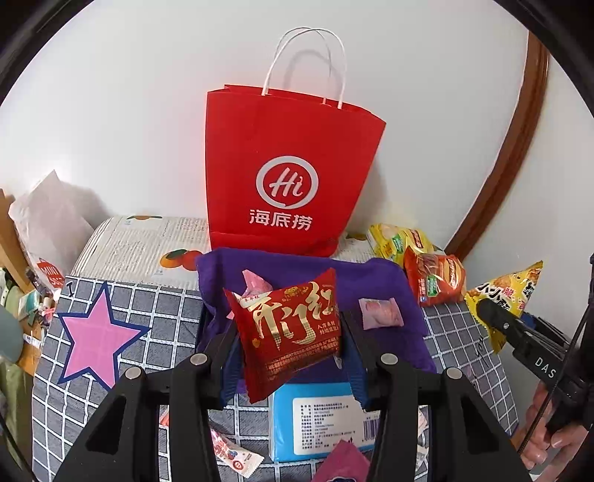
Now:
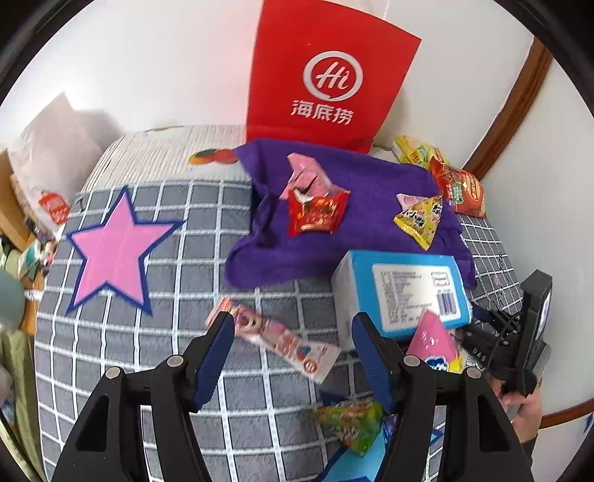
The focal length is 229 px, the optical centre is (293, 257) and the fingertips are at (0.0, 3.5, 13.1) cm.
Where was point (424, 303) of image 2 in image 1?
[346, 431]
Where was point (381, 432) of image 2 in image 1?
out of view
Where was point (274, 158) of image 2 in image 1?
[232, 270]
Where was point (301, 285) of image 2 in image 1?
[240, 400]
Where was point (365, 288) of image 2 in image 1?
[282, 419]
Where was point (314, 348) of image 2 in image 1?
[240, 454]
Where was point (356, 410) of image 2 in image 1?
out of view
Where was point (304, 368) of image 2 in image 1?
[233, 465]
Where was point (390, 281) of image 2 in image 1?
[310, 413]
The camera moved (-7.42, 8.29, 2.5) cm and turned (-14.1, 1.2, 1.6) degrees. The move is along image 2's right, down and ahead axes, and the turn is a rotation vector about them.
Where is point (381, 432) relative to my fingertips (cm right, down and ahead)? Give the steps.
Same point in image 1: out of view, so can't triangulate
Depth by eye ≈ 12.9 cm
Right of the camera ≈ 6.8 cm
Down from the camera ≈ 13.6 cm
Offset = (right, down, depth) − fingertips = (6.8, 13.6, 12.9) − (0.0, 3.5, 13.1) = (6.8, 10.1, -0.2) cm
Would the fingertips close on that exact spot? no
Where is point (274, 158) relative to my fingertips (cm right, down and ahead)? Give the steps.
Same point in image 1: (232, 270)
Lens distortion: too large to triangulate
Depth by eye ≈ 31.8 cm
Right of the camera ≈ -2.7 cm
Down from the camera ≈ -14.8 cm
Offset = (right, down, depth) − fingertips = (-2.7, -14.8, 31.8) − (0.0, 3.5, 13.1) = (-2.7, -18.3, 18.7) cm
Would the fingertips close on that exact spot? no
